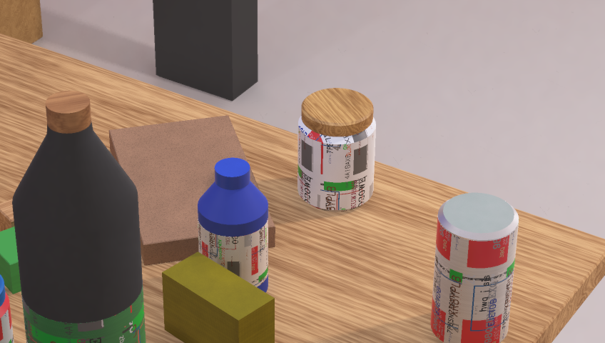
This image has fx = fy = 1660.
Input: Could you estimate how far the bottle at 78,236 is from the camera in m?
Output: Around 1.13 m.
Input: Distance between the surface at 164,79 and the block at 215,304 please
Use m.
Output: Just about 1.71 m.
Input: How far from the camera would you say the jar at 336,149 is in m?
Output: 1.52 m or so.
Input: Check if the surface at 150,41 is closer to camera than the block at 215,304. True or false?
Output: False.
